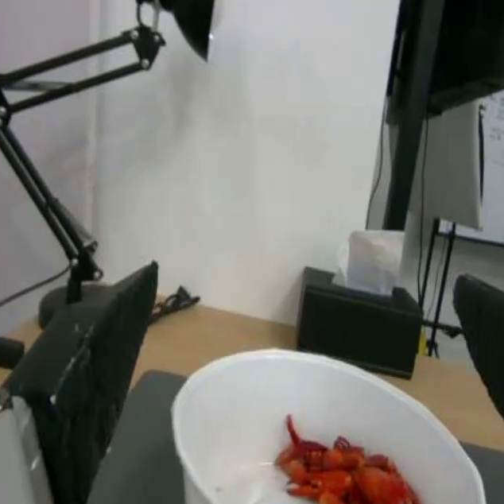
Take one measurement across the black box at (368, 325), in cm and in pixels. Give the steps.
True span ≈ 20.3 cm
Endpoints: (300, 309), (419, 337)
Span in the image = √((419 - 300)² + (337 - 309)²) = 122 px
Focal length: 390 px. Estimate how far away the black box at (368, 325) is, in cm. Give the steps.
Distance = focal length · true span / span in the image = 390 · 20.3 / 122 = 64.9 cm
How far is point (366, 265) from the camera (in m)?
0.65
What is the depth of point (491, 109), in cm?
250.2
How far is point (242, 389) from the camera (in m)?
0.38
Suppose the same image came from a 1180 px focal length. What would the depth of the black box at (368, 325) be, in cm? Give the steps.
Distance = focal length · true span / span in the image = 1180 · 20.3 / 122 = 196.3 cm
